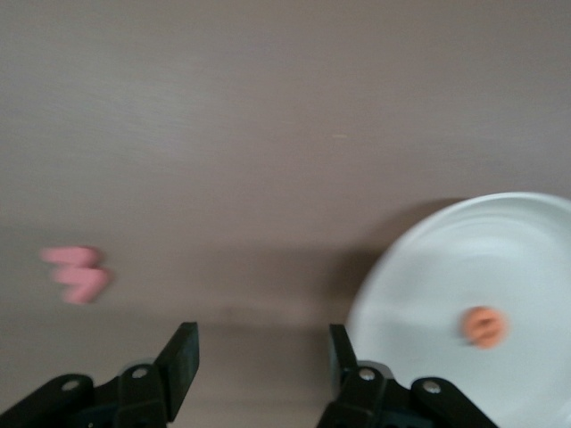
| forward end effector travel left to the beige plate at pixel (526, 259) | 6.4 cm |
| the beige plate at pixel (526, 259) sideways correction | Right 17.0 cm |
